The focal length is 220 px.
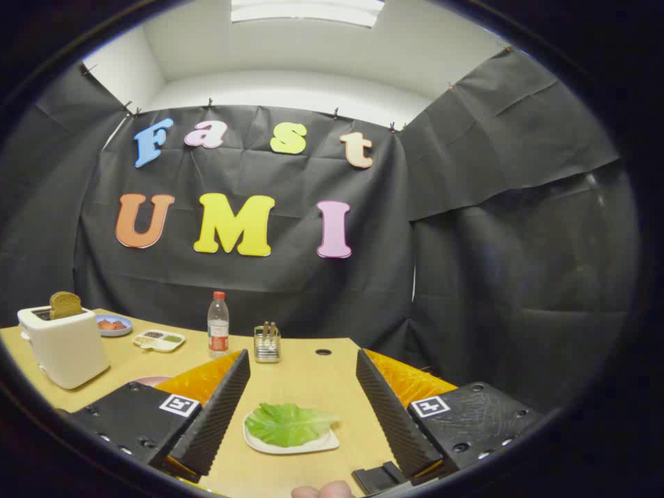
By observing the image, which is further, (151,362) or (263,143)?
(263,143)

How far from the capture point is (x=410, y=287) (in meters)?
1.121

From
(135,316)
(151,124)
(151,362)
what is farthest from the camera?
(151,124)

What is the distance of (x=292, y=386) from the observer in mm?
413

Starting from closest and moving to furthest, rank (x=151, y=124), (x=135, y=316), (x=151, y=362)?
(x=151, y=362) < (x=135, y=316) < (x=151, y=124)

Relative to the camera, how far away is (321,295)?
3.417 feet

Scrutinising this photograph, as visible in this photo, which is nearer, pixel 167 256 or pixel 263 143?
pixel 167 256

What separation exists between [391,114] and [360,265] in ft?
4.182

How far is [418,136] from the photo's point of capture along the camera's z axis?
1.077 meters

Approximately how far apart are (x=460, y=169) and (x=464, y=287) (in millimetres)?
571

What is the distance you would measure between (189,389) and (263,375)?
48.3cm

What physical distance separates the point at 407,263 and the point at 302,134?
3.287 feet

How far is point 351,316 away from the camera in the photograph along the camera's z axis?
41.88 inches

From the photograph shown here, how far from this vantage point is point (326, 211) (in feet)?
3.574

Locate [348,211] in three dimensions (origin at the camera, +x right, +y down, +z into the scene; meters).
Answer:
(0.084, -0.216, 1.121)

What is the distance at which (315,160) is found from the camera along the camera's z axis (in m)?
1.113

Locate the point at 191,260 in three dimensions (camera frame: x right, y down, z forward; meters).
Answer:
(-0.627, 0.057, 0.854)

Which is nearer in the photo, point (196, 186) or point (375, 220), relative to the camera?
point (196, 186)

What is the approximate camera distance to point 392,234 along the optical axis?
1146 millimetres

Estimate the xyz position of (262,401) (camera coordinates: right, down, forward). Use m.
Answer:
(-0.131, 0.352, 0.327)

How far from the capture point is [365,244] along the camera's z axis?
1.126 metres

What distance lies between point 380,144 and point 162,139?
1300 millimetres

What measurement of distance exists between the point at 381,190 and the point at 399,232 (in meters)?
0.285
